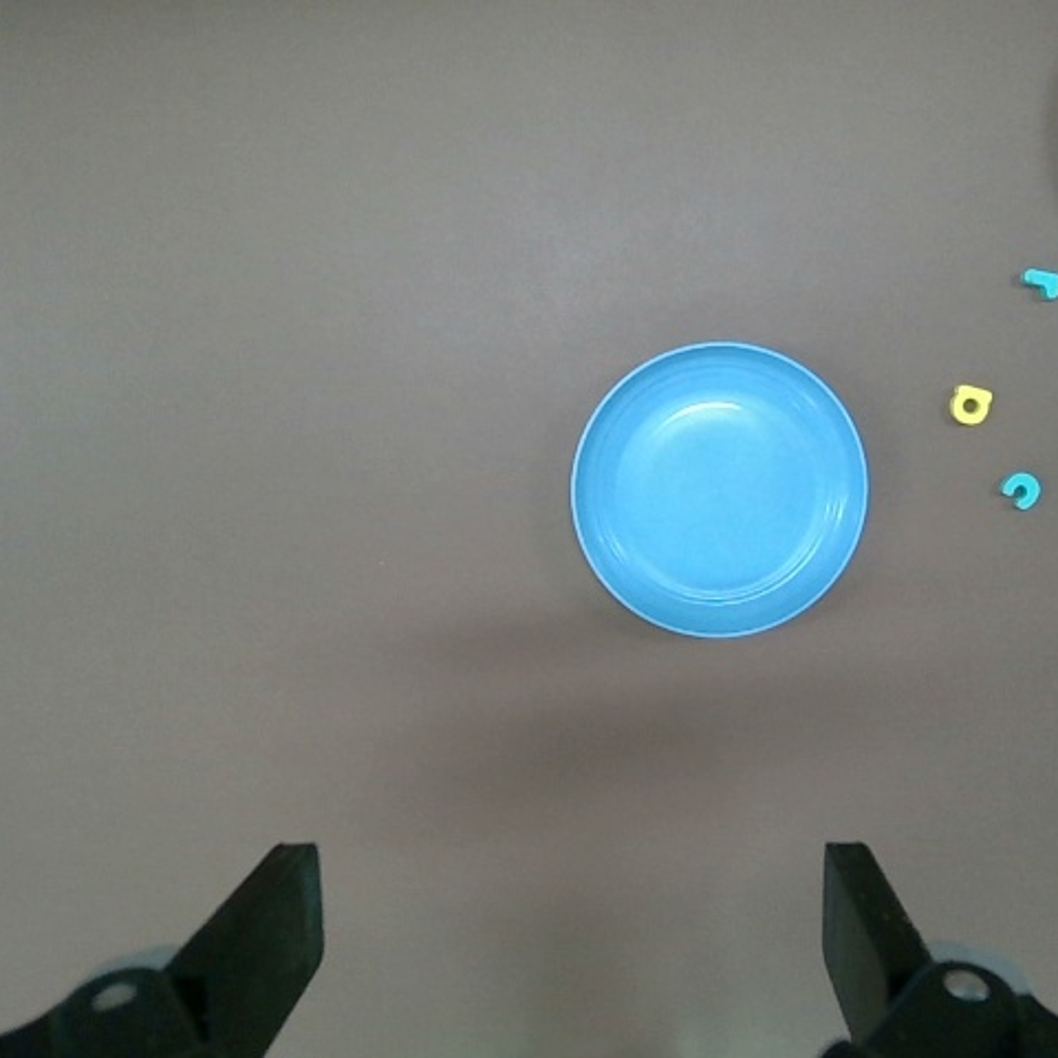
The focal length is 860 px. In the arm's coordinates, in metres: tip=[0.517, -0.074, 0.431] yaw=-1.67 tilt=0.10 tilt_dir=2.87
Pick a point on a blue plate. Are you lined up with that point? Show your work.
Blue plate: pixel (721, 463)
Spot straight below the gripper: (623, 513)
Gap right in the picture ~ 0.067 m
Gap up in the picture ~ 0.032 m
Picture right, in the arm's axes = (cos(yaw), sin(yaw)) = (cos(-1.67), sin(-1.67)) = (-0.099, -0.995)
Picture up, in the arm's axes = (-sin(yaw), cos(yaw)) = (0.995, -0.099)
Move = gap right * picture right + gap up * picture up = 0.067 * (-0.099, -0.995) + 0.032 * (0.995, -0.099) = (0.025, -0.070) m
New position = tip + move = (0.517, -0.074) + (0.025, -0.070) = (0.542, -0.144) m
Length of the move = sqrt(0.025**2 + (-0.070)**2) = 0.074 m
Lined up (within 0.02 m)? 0.074 >= 0.02, so no
